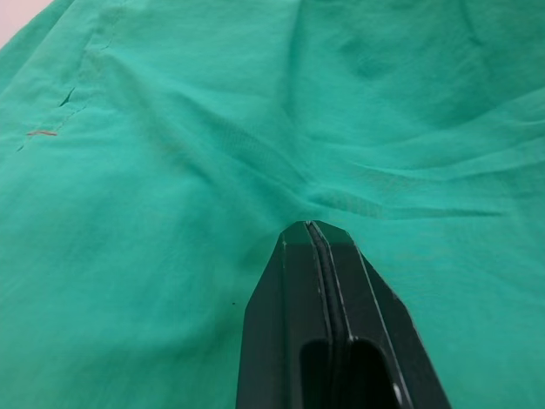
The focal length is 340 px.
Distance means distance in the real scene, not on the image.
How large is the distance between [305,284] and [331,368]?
0.015m

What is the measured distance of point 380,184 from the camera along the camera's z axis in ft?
0.360

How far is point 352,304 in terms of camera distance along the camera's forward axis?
0.063m

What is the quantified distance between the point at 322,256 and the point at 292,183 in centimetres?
4.0

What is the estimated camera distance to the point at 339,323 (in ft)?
0.198

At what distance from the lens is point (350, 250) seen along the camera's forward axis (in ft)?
0.244

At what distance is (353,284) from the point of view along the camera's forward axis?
6.7 centimetres

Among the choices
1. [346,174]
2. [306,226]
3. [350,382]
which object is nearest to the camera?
[350,382]

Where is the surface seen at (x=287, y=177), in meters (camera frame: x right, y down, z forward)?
(0.005, -0.008, 0.109)

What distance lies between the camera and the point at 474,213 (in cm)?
9.8

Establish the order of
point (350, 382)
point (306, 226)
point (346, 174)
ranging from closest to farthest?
point (350, 382), point (306, 226), point (346, 174)

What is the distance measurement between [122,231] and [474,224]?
3.83 inches

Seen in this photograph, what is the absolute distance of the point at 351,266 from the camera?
0.070 metres

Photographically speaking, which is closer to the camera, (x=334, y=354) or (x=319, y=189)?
(x=334, y=354)

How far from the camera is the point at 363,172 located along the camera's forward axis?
0.112 meters

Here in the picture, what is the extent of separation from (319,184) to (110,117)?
0.245 ft

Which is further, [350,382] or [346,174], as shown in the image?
[346,174]

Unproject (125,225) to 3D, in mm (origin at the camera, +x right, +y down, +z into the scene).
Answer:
(-39, 6, 90)

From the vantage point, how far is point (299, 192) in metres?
0.106

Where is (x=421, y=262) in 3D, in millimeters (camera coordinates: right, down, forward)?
(40, 15, 91)

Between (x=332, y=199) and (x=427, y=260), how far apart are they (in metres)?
0.032

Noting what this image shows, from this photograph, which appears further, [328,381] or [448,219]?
[448,219]
